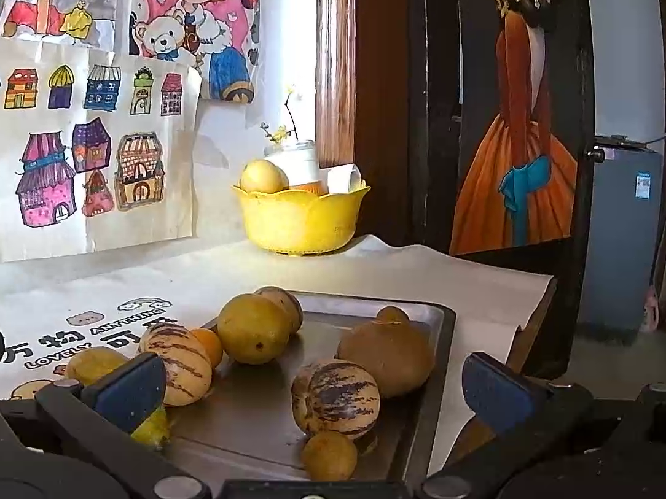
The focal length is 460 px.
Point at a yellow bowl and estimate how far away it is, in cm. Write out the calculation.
Position in the image: (289, 223)
Endpoints: (244, 221), (357, 218)
Size in pixels = √((357 − 244)² + (221 − 218)²) = 113 px
True size ≈ 16.4 cm
Depth = focal length × true size / size in pixels = 460 × 16.4 / 113 = 66.8 cm
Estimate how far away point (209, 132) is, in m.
0.684
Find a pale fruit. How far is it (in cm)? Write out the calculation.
Position in the image: (262, 175)
Endpoints: (241, 174), (285, 177)
Size in pixels = √((285 − 241)² + (177 − 174)²) = 44 px
True size ≈ 6.1 cm
Depth = focal length × true size / size in pixels = 460 × 6.1 / 44 = 63.8 cm
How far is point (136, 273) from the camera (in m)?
0.567
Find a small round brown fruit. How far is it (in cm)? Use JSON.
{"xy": [327, 455], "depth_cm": 20.1}
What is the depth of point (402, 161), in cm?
91.1
